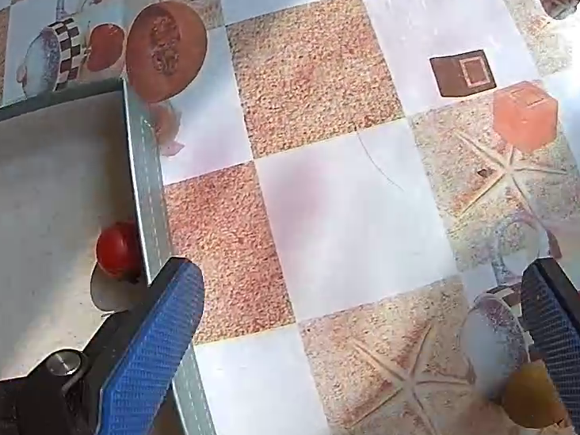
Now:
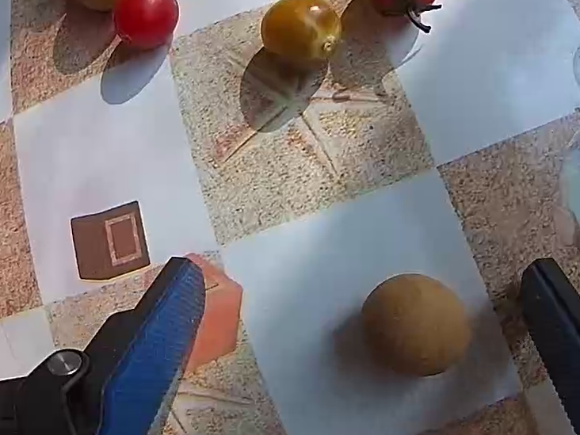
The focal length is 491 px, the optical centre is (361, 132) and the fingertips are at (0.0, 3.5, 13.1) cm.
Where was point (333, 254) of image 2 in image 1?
out of view
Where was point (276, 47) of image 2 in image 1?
out of view
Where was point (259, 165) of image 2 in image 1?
[557, 36]
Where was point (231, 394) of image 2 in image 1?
[554, 168]
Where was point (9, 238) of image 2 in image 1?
[368, 71]
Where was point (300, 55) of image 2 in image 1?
out of view
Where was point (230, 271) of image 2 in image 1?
[549, 91]
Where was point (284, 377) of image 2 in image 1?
out of view
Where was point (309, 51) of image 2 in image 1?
out of view
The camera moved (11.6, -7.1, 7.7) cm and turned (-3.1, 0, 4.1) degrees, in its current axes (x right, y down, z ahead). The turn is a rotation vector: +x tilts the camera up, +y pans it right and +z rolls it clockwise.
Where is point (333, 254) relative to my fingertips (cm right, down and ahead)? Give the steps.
In image 1: out of view, so can't triangulate
Depth ≈ 12.5 cm
Right of the camera = (x - centre x) · depth / focal length = (333 - 361) · 12.5 / 491 = -0.7 cm
Down from the camera = (y - centre y) · depth / focal length = (254 - 132) · 12.5 / 491 = 3.1 cm
From the fingertips = (right, down, depth) - fingertips = (-0.7, 3.1, 12.5) - (0.0, 3.5, 13.1) = (-0.7, -0.4, -0.6) cm
Between the fingers? yes
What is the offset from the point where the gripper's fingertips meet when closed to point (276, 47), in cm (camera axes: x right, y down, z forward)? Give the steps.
In image 1: out of view, so can't triangulate
Depth ≈ 12.9 cm
Right of the camera = (x - centre x) · depth / focal length = (276 - 361) · 12.9 / 491 = -2.2 cm
Down from the camera = (y - centre y) · depth / focal length = (47 - 132) · 12.9 / 491 = -2.2 cm
From the fingertips = (right, down, depth) - fingertips = (-2.2, -2.2, 12.9) - (0.0, 3.5, 13.1) = (-2.2, -5.7, -0.2) cm
Between the fingers? no
